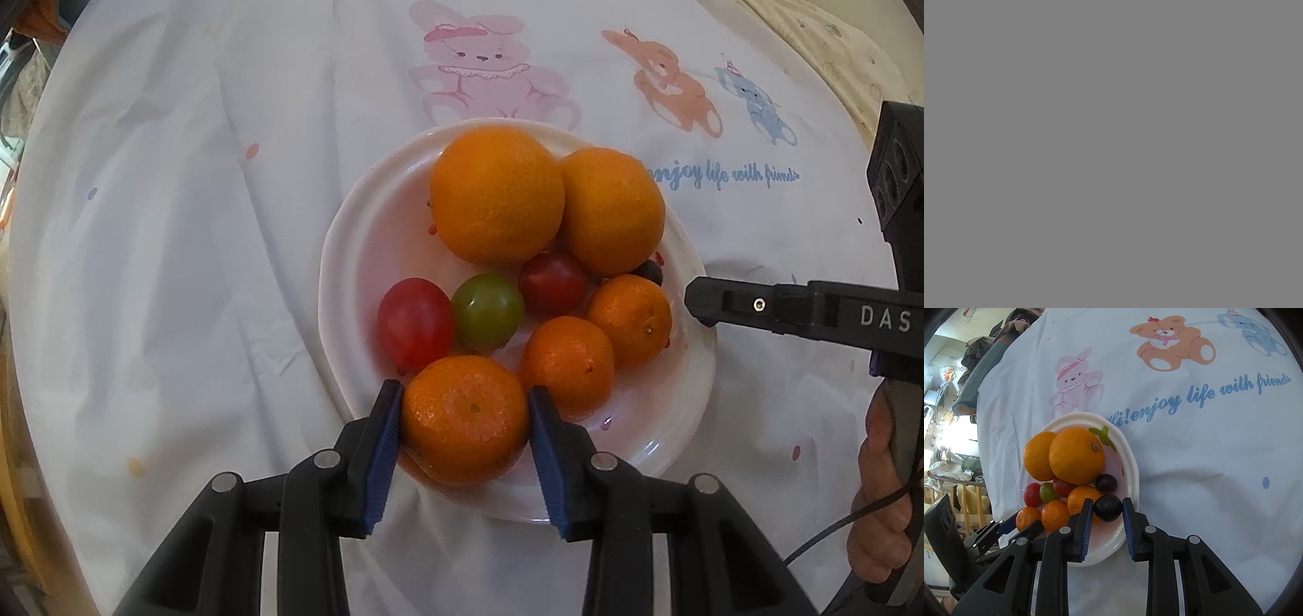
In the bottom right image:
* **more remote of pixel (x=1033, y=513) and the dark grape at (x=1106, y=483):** Pixel (x=1033, y=513)
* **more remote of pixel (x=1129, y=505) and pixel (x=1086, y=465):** Pixel (x=1086, y=465)
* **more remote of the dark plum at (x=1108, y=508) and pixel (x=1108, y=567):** Pixel (x=1108, y=567)
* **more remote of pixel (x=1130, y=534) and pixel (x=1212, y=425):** Pixel (x=1212, y=425)
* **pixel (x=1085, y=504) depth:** 110 mm
